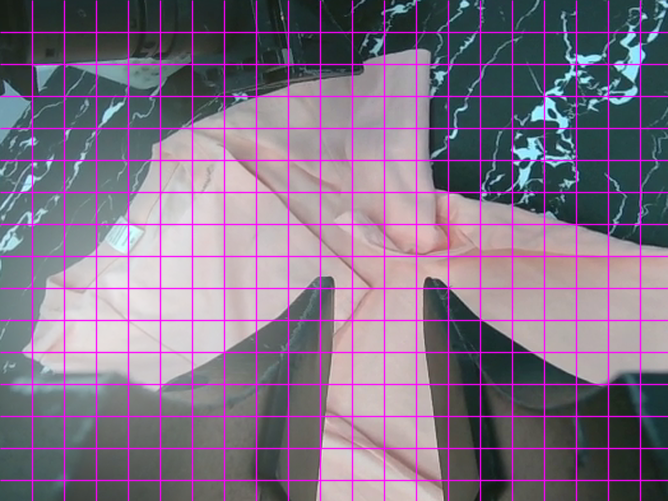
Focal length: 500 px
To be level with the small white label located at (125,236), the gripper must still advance 18.8 centimetres.
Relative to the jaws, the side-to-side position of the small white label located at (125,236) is 21.8 centimetres to the left.
